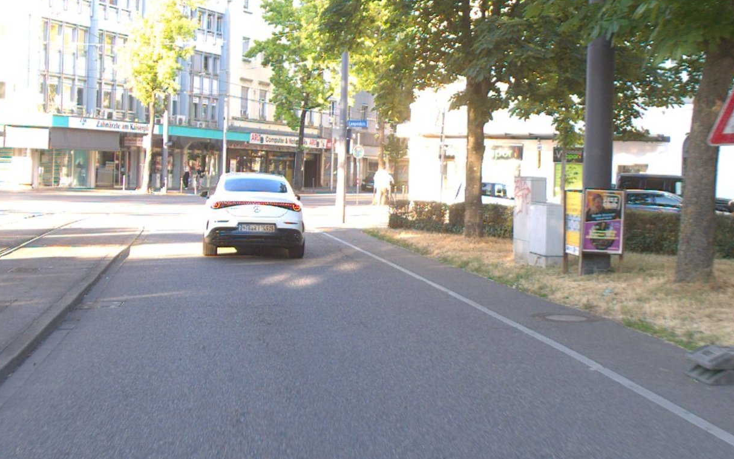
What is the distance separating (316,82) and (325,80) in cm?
90

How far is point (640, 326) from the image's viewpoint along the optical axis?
397 inches

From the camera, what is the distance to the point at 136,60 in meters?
58.2

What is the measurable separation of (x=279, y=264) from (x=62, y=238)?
6288mm

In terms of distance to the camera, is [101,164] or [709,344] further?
[101,164]

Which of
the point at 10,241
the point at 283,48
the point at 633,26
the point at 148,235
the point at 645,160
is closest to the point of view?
the point at 633,26

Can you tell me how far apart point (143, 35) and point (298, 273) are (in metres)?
45.4

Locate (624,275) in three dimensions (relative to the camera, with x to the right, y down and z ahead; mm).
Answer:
(3505, 589, 13346)

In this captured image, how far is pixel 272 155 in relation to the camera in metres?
78.4

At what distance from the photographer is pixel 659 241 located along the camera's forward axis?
18.9 meters

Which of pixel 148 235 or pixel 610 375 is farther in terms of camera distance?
pixel 148 235

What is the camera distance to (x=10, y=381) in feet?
24.2

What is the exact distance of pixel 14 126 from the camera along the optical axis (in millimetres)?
52221

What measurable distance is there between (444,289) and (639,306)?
9.71ft

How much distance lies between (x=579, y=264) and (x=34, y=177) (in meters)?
45.6

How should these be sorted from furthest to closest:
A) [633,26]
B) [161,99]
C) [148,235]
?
[161,99]
[148,235]
[633,26]

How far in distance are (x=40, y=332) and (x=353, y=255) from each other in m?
9.76

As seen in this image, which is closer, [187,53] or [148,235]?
[148,235]

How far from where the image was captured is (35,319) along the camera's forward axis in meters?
9.57

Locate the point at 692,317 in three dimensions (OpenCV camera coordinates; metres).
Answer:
(3.36, 0.86, 10.12)

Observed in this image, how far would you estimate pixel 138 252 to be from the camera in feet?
57.5

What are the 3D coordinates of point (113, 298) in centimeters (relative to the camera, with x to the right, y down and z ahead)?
(-302, 78, 1173)

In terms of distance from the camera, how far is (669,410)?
649 centimetres
